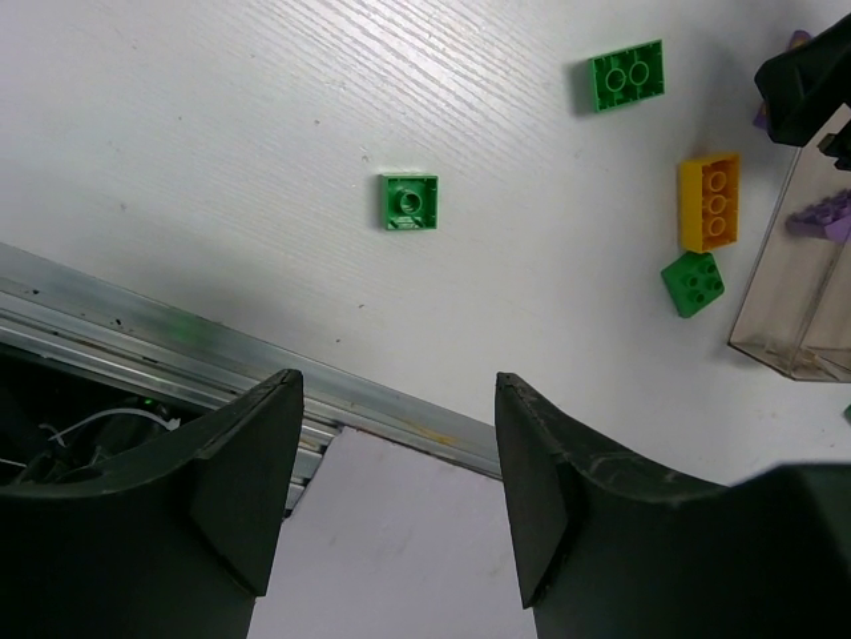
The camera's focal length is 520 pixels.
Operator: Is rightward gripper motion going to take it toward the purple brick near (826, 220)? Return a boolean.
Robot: True
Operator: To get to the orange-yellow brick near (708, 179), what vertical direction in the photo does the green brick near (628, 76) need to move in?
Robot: Down
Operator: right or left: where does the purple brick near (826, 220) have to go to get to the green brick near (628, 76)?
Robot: Left
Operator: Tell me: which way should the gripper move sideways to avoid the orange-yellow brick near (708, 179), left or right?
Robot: Left
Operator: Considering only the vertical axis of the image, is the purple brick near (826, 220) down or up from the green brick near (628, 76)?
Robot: Down
